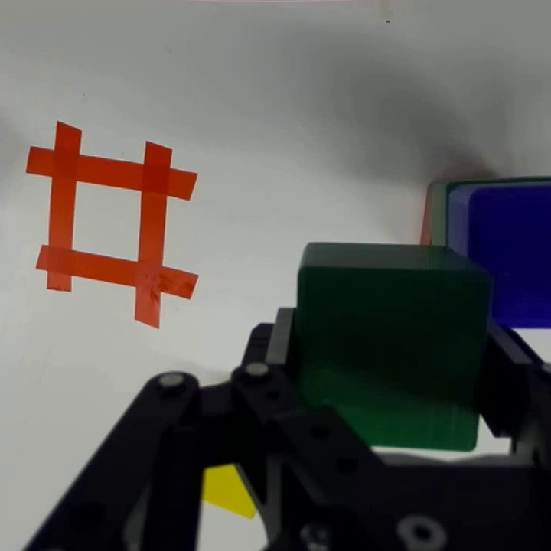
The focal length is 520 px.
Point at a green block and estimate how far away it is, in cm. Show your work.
Position in the image: (394, 299)
Opposite edges: (297, 338), (483, 350)
Span in the image = √((483 − 297)² + (350 − 338)²) = 186 px
Real span ≈ 5.0 cm
Distance = focal length × real span / span in the image = 520 × 5.0 / 186 = 14.0 cm
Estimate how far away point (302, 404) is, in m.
0.11
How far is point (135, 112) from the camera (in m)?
0.34
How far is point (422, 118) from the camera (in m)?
0.31
